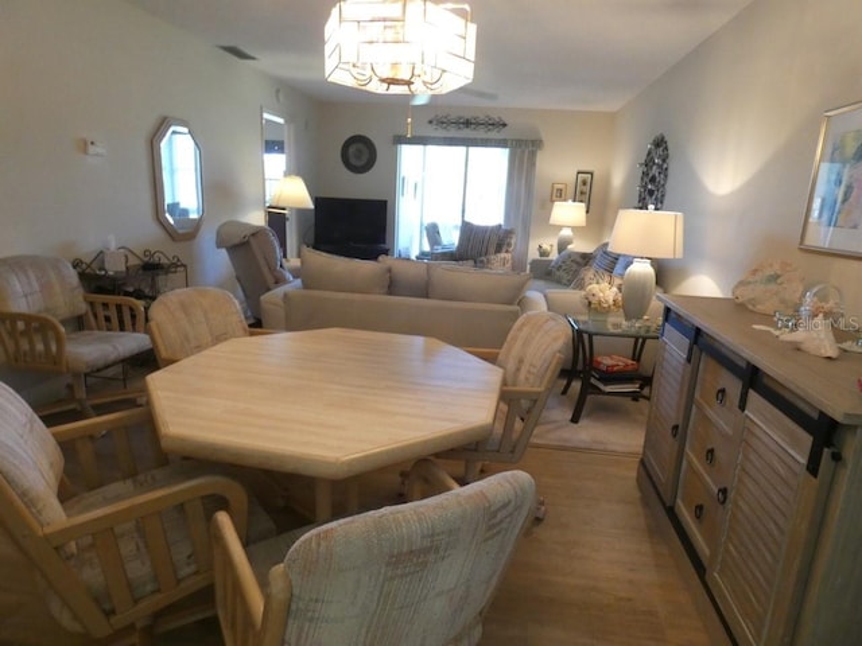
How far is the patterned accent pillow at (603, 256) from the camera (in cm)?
447.3
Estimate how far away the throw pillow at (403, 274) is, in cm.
302.0
